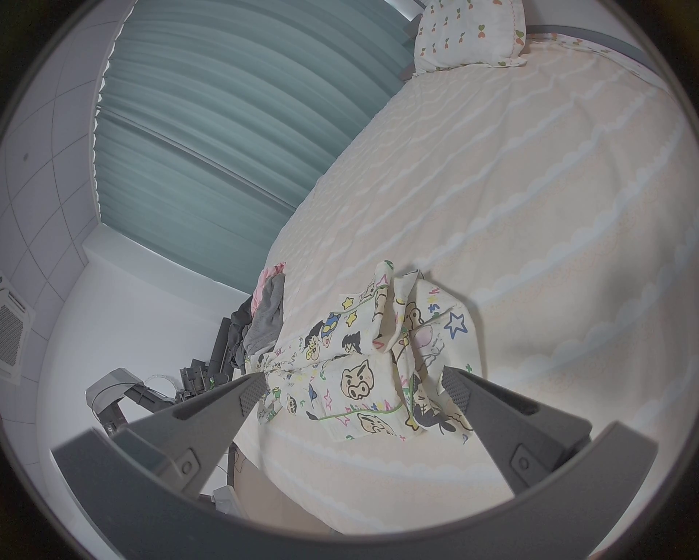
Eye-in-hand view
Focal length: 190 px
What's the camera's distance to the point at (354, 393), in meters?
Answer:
I'd estimate 0.193 meters.
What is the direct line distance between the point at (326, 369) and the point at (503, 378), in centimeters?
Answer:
Approximately 20.7 centimeters.
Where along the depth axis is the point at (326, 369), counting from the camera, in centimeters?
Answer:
Approximately 24.5 centimeters.
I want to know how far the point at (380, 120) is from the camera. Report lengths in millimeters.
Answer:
Somewhere near 678 millimeters.
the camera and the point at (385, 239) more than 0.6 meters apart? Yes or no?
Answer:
No.
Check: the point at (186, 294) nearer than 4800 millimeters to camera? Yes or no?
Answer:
Yes.
